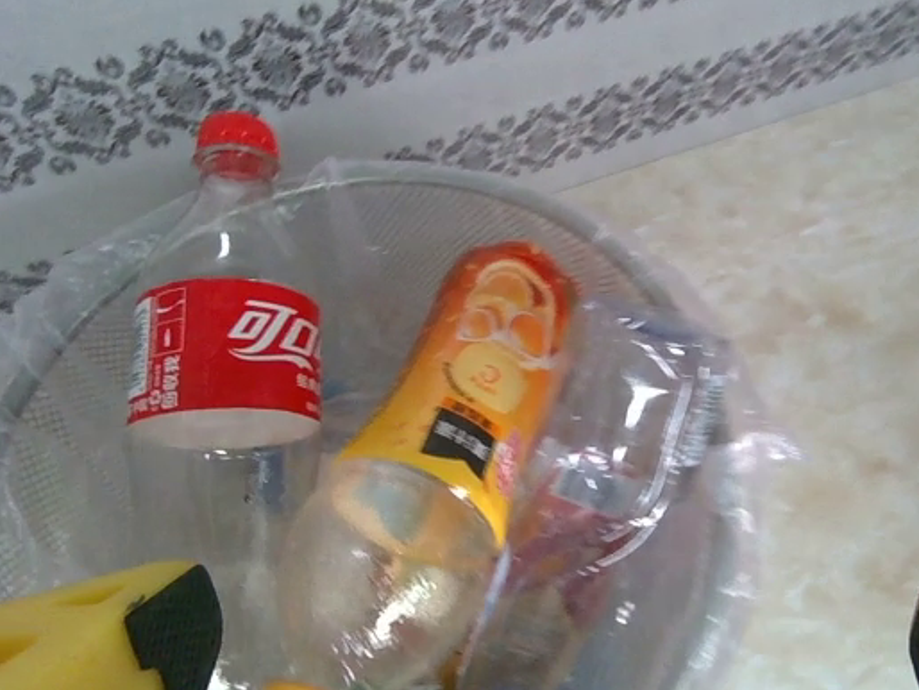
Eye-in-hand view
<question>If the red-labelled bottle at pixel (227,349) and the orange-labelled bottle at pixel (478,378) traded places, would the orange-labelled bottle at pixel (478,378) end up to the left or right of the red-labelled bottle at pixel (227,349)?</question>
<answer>left</answer>
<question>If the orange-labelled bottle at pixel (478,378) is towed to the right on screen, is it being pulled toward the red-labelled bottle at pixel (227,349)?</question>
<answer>no</answer>
